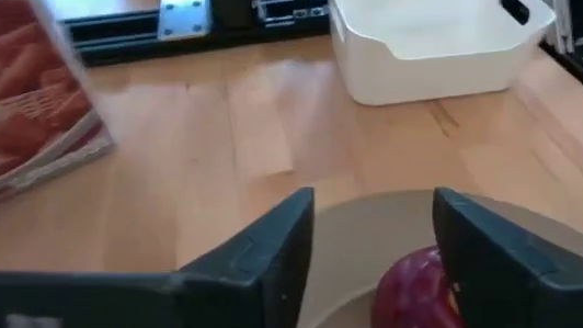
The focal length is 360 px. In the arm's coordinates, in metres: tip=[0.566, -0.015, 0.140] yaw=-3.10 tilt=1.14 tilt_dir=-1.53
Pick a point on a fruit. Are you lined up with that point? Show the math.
Fruit: pixel (418, 289)
Where the gripper would land if it went straight down: below the image
Offset right in the image ~ 0.024 m
Offset up in the image ~ -0.002 m
Image right, in the arm's axes = (cos(yaw), sin(yaw)) = (cos(-3.10), sin(-3.10)) = (-0.999, -0.042)
Image up, in the arm's axes = (-sin(yaw), cos(yaw)) = (0.042, -0.999)
Move = offset right * image right + offset up * image up = 0.024 * (-0.999, -0.042) + (-0.002) * (0.042, -0.999) = (-0.024, 0.001) m
Goal = tip + move = (0.566, -0.015) + (-0.024, 0.001) = (0.542, -0.014) m
Distance to move = sqrt((-0.024)**2 + 0.001**2) = 0.024 m
Lined up (within 0.02 m)? 0.024 >= 0.02, so no
